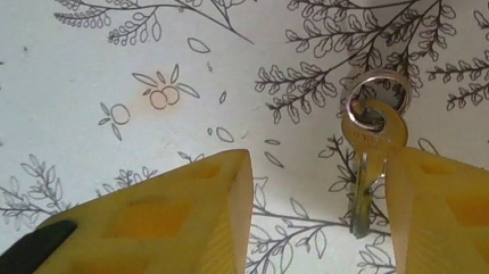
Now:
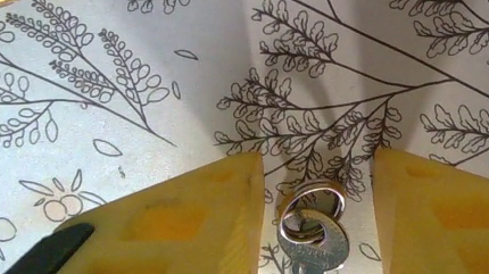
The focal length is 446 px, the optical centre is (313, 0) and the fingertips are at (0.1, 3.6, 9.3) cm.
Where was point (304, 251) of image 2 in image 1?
[366, 140]
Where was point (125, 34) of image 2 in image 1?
out of view
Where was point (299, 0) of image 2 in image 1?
out of view
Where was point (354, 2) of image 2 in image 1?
out of view
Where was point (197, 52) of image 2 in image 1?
out of view
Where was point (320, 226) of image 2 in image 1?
[381, 118]
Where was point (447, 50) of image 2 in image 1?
out of view
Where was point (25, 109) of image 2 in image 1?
[137, 13]
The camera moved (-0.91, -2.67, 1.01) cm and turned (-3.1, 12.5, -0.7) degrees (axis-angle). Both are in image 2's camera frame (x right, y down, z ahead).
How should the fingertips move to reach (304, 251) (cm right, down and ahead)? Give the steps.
Match in image 1: (366, 140)
Lens distortion: small
With the camera's turn undone = (366, 140) rotated by (3.1, -12.5, 0.7) degrees = (267, 114)
Disparity in y = 114 - 251 = -137 px
Pixels from centre = 114 - 0 = 114 px
Depth = (focal length × move down - pixels from centre × move ahead) / disparity = (446 × (-2.67) - 114 × 1.01) / (-137) = (-1190.82 - 115.14) / (-137) = -1305.96 / (-137) = 9.5 cm
Right of the camera = (x - centre x) × depth / focal length = (304 - 313) × 9.5 / 446 = -0.2 cm
Down from the camera = (y - centre y) × depth / focal length = (251 - 0) × 9.5 / 446 = 5.3 cm
From the fingertips = (right, down, depth) - fingertips = (-0.2, 5.3, 9.5) - (0.1, 3.6, 9.3) = (-0.3, 1.7, 0.2) cm
Is that point where the fingertips would close? maybe
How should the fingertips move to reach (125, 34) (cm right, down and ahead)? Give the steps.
Match in image 1: out of view, so can't triangulate
Depth by eye ≈ 9.3 cm
Right of the camera = (x - centre x) × depth / focal length = (125 - 313) × 9.3 / 446 = -3.9 cm
Down from the camera = (y - centre y) × depth / focal length = (34 - 0) × 9.3 / 446 = 0.7 cm
From the fingertips = (right, down, depth) - fingertips = (-3.9, 0.7, 9.3) - (0.1, 3.6, 9.3) = (-4.0, -2.9, 0.0) cm
Is that point where the fingertips would close? no
